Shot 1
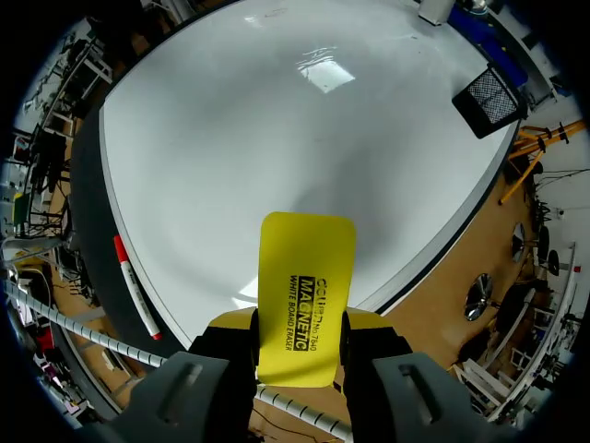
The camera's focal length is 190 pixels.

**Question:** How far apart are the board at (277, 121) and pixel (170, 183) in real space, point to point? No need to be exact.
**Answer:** 13cm.

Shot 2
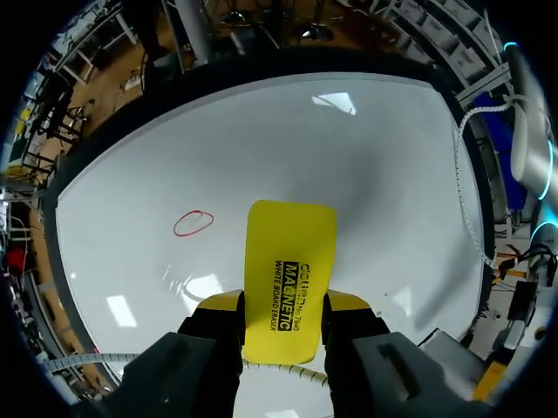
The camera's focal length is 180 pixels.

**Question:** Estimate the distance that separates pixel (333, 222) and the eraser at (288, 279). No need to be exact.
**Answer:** 4cm.

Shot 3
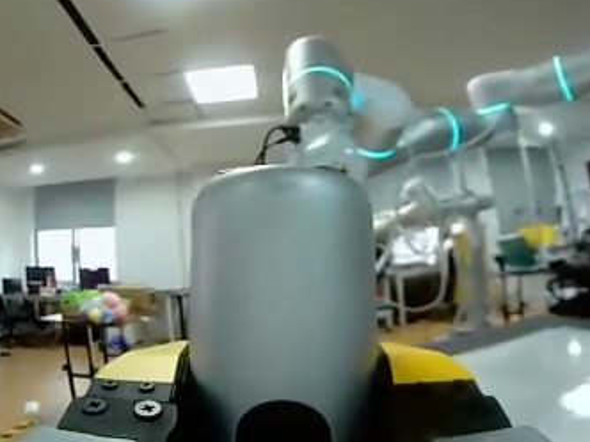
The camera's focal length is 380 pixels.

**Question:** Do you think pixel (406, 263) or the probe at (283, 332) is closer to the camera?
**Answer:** The probe at (283, 332).

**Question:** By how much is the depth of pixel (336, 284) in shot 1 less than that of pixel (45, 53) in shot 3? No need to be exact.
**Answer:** 208cm.

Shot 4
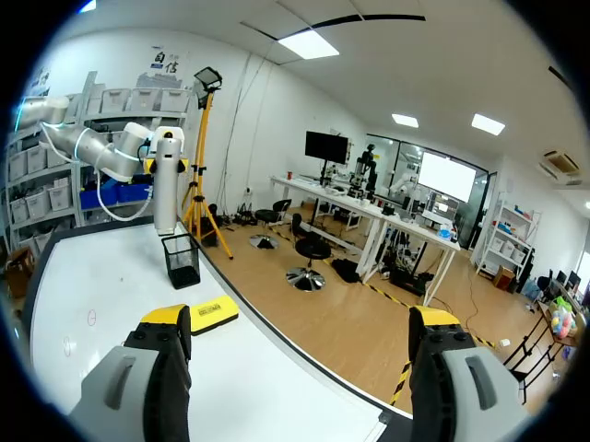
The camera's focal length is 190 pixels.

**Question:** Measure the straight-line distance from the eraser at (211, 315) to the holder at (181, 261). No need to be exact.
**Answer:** 14cm.

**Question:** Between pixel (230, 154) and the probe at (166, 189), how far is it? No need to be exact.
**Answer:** 256cm.

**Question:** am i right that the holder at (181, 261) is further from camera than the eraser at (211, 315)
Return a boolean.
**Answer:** True

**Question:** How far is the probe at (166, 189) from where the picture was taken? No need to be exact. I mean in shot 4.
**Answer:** 29cm.

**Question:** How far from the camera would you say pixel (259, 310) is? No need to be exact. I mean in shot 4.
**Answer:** 134cm.

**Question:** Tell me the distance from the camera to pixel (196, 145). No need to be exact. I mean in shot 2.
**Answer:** 18cm.

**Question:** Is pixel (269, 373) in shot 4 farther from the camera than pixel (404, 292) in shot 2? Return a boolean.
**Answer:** True

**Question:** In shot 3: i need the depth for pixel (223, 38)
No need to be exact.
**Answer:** 252cm.

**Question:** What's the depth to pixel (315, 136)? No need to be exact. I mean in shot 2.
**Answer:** 19cm.

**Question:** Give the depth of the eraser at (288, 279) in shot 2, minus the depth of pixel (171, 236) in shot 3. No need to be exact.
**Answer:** -471cm.

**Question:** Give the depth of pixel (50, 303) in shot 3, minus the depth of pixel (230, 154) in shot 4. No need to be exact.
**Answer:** 162cm.

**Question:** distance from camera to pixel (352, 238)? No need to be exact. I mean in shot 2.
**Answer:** 19cm.

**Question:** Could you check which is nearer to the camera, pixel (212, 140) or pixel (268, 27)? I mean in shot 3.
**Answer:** Pixel (268, 27).

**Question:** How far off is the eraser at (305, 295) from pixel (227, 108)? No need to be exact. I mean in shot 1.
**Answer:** 20cm.

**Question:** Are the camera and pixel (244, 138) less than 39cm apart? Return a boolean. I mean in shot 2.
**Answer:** True

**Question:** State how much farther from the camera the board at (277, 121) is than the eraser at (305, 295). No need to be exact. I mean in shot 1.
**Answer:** 8cm.

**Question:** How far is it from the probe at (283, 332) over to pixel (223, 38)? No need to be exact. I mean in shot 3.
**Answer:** 285cm.

